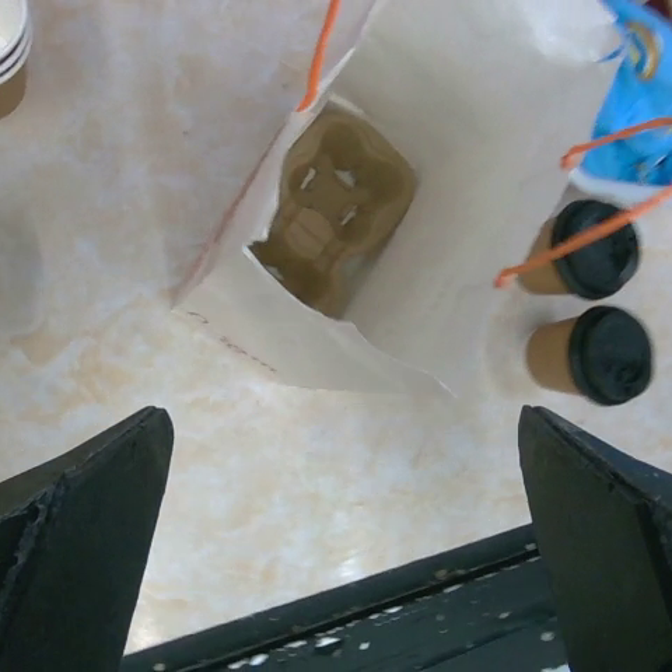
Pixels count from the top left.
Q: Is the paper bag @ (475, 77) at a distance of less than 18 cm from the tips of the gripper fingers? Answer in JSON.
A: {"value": false}
